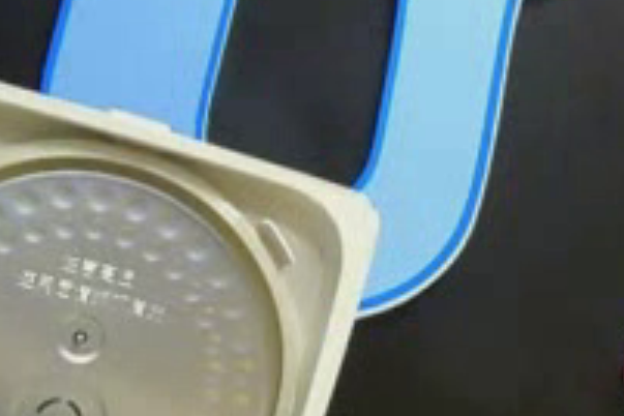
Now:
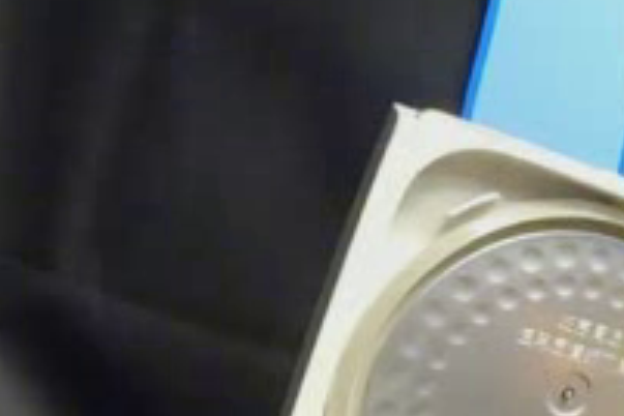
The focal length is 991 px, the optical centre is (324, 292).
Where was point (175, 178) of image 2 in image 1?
out of view
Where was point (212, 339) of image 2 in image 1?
out of view
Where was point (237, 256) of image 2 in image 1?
out of view
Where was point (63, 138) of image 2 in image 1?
out of view
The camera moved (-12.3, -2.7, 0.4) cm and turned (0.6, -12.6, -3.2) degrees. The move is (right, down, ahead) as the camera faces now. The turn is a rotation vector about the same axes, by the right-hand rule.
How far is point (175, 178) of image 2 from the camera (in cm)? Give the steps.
Same point in image 1: out of view, so can't triangulate
Estimated depth ≈ 67.1 cm
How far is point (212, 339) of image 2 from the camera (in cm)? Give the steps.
Same point in image 1: out of view, so can't triangulate
Estimated depth ≈ 66.3 cm
